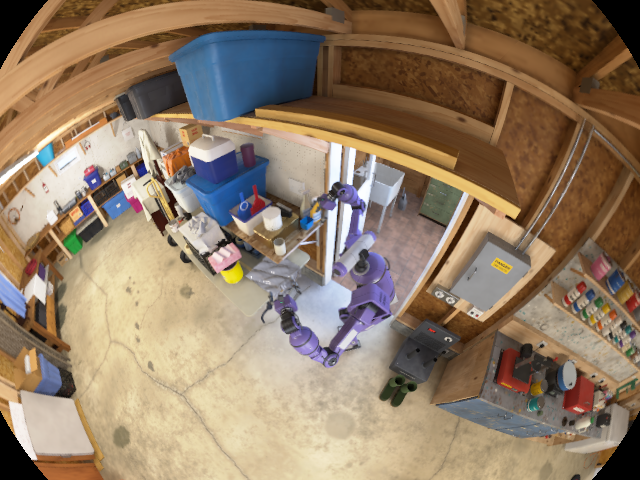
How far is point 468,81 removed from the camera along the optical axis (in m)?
0.707

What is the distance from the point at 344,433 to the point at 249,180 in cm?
249.3

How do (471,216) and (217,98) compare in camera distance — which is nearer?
(217,98)

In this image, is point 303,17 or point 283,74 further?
point 283,74

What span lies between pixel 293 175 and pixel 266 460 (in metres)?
2.666

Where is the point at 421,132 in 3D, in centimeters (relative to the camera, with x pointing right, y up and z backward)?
(39.4, 41.8, -71.6)

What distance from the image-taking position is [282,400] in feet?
5.577

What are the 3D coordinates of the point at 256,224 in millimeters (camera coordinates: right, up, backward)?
(-520, 127, -1738)

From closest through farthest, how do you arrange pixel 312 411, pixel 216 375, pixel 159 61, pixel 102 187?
pixel 159 61 → pixel 312 411 → pixel 216 375 → pixel 102 187

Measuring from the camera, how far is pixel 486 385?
3.210ft

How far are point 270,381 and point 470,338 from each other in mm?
2081

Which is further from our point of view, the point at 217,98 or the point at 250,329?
the point at 250,329

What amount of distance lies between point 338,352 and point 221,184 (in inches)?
57.21

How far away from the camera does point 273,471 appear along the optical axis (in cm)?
115.7

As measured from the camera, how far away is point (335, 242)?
315.6cm

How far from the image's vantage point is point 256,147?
1.879 m

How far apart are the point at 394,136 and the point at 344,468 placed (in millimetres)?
2466

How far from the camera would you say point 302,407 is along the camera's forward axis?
1658mm

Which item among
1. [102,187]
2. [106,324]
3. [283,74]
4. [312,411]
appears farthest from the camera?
[102,187]

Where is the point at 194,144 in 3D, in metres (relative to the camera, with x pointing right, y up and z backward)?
(-1.023, 0.779, -1.463)

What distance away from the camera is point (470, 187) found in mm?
469

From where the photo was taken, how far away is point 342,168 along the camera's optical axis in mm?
2626

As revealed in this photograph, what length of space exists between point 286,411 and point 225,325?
1.178m
